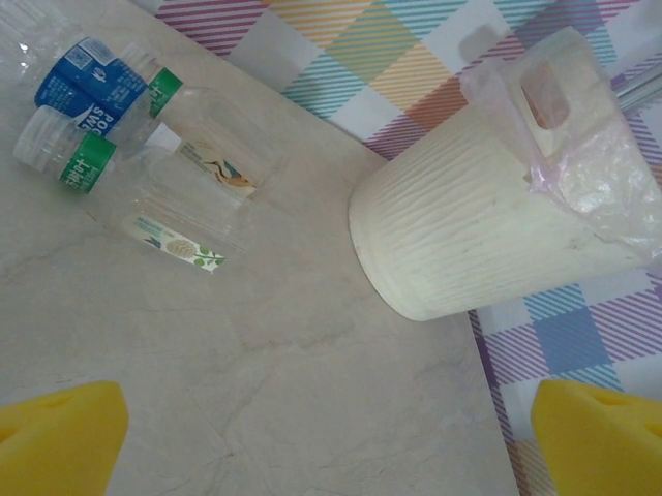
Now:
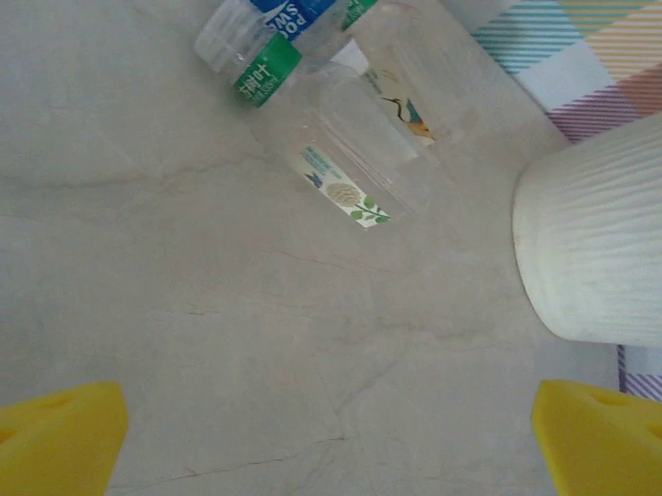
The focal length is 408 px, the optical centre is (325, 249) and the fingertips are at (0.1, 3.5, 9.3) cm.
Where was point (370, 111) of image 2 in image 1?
[187, 178]
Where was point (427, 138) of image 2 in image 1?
[249, 187]
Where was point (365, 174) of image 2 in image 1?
[193, 228]
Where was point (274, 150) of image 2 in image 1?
[111, 225]
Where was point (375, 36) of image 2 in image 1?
[182, 117]
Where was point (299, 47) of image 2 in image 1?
[113, 138]
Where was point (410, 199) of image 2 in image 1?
[237, 240]
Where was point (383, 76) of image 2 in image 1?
[198, 146]
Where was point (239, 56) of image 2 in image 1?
[58, 156]
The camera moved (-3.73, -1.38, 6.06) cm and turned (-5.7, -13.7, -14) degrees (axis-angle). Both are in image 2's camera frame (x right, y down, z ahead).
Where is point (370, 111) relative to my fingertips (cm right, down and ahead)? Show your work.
Same point in image 1: (187, 178)
Lens distortion: small
With the camera's turn undone = (187, 178) rotated by (5.7, 13.7, 14) degrees = (312, 120)
Parallax in x = 312 - 370 = -58 px
Pixels from centre = 312 - 325 = -13 px
Depth = (focal length · move right - pixels from centre · move ahead) / parallax = (408 · (-3.73) - (-13) · 6.06) / (-58) = (-1521.84 - (-78.78)) / (-58) = -1443.06 / (-58) = 24.9 cm
Right of the camera = (x - centre x) · depth / focal length = (370 - 325) · 24.9 / 408 = 2.7 cm
Down from the camera = (y - centre y) · depth / focal length = (111 - 249) · 24.9 / 408 = -8.4 cm
From the fingertips = (right, down, depth) - fingertips = (2.7, -8.4, 24.9) - (0.1, 3.5, 9.3) = (2.6, -11.9, 15.6) cm
Between the fingers? no
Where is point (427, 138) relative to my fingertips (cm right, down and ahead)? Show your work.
Same point in image 1: (249, 187)
Lens distortion: small
With the camera's turn undone = (249, 187) rotated by (5.7, 13.7, 14) degrees = (368, 141)
Parallax in x = 368 - 427 = -59 px
Pixels from centre = 368 - 325 = 43 px
Depth = (focal length · move right - pixels from centre · move ahead) / parallax = (408 · (-3.73) - 43 · 6.06) / (-59) = (-1521.84 - 260.58) / (-59) = -1782.42 / (-59) = 30.2 cm
Right of the camera = (x - centre x) · depth / focal length = (427 - 325) · 30.2 / 408 = 7.5 cm
Down from the camera = (y - centre y) · depth / focal length = (138 - 249) · 30.2 / 408 = -8.2 cm
From the fingertips = (right, down, depth) - fingertips = (7.5, -8.2, 30.2) - (0.1, 3.5, 9.3) = (7.4, -11.7, 20.9) cm
Between the fingers? no
